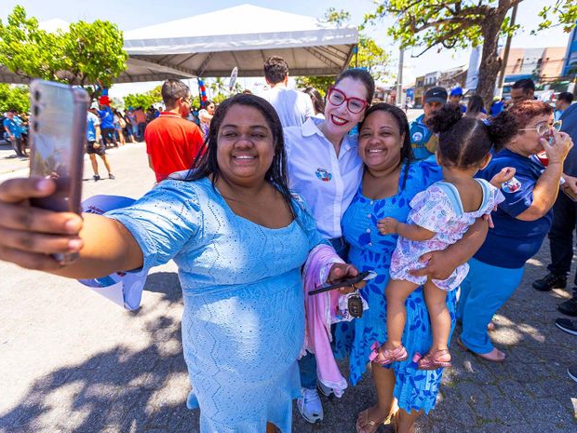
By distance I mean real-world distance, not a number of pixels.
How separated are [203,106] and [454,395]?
10549 mm

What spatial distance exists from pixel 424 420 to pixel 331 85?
2.42 meters

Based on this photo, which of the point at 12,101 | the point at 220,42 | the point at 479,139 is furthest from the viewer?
the point at 12,101

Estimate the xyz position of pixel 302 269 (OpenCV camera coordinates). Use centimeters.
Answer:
(9, 31, 178)

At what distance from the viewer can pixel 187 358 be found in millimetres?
1435

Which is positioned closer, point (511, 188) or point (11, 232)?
point (11, 232)

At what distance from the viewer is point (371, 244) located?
1.78 meters

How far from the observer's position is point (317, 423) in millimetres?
2149

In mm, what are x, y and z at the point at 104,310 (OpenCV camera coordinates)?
(-2026, 1041, 3412)

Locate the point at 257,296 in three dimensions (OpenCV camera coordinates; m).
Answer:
(-0.13, 0.35, 1.31)

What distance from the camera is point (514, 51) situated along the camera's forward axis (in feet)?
148

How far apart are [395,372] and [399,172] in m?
1.26

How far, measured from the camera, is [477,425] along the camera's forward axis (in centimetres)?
205

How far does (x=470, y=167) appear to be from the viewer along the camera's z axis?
5.28 feet

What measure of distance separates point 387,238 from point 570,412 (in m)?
1.96

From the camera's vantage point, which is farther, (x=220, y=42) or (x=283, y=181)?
(x=220, y=42)

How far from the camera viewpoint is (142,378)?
2531mm

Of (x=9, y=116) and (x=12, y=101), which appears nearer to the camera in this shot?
(x=9, y=116)

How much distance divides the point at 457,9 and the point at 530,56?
2142 inches

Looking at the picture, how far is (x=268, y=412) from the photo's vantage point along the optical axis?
1682mm

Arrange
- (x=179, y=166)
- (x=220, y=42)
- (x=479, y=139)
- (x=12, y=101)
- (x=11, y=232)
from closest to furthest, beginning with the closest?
(x=11, y=232) → (x=479, y=139) → (x=179, y=166) → (x=220, y=42) → (x=12, y=101)

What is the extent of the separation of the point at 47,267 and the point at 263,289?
31.8 inches

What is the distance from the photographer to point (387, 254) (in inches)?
70.0
